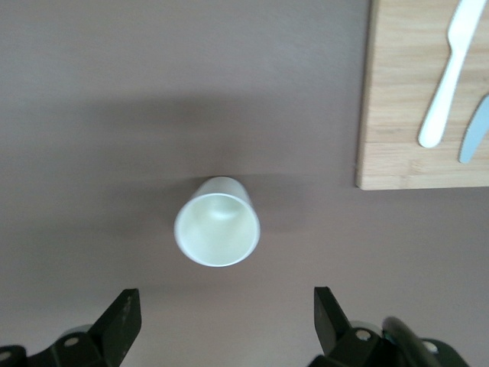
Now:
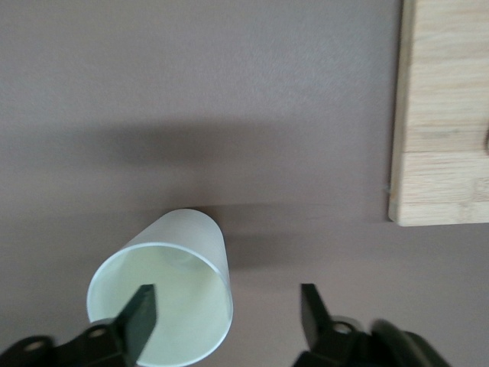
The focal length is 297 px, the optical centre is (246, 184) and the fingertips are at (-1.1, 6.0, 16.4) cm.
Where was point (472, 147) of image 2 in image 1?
[409, 140]
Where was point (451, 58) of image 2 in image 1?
[396, 84]
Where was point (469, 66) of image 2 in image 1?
[407, 89]
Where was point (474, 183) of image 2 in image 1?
[410, 163]
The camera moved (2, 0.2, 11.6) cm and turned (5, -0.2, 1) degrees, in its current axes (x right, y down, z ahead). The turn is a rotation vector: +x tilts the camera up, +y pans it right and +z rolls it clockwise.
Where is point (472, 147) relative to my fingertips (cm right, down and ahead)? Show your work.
In image 1: (409, 140)
Lens distortion: small
With the camera's turn undone = (409, 140) rotated by (-5, 0.2, -1) degrees = (408, 163)
Shift in x = 408 - 472 = -64 px
Pixels from centre = 408 - 246 = 162 px
Depth = (focal length × move right - pixels from centre × move ahead) / shift = (297 × 2 - 162 × 11.6) / (-64) = (594 - 1879.2) / (-64) = -1285.2 / (-64) = 20.1 cm
Right of the camera ≈ 15.5 cm
Down from the camera ≈ -2.5 cm
From the fingertips = (right, down, depth) - fingertips = (15.5, -2.5, 20.1) - (-1.1, 6.0, 16.4) = (16.6, -8.5, 3.7) cm
If I closed now, would that point be between the fingertips? no
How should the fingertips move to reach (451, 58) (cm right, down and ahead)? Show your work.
In image 1: (396, 84)
Lens distortion: small
With the camera's turn undone = (396, 84) rotated by (-5, 0.2, -1) degrees = (392, 109)
Shift in x = 392 - 451 = -59 px
Pixels from centre = 392 - 246 = 146 px
Depth = (focal length × move right - pixels from centre × move ahead) / shift = (297 × 2 - 146 × 11.6) / (-59) = (594 - 1693.6) / (-59) = -1099.6 / (-59) = 18.6 cm
Right of the camera ≈ 13.0 cm
Down from the camera ≈ -8.0 cm
From the fingertips = (right, down, depth) - fingertips = (13.0, -8.0, 18.6) - (-1.1, 6.0, 16.4) = (14.1, -14.0, 2.2) cm
If I closed now, would that point be between the fingertips? no
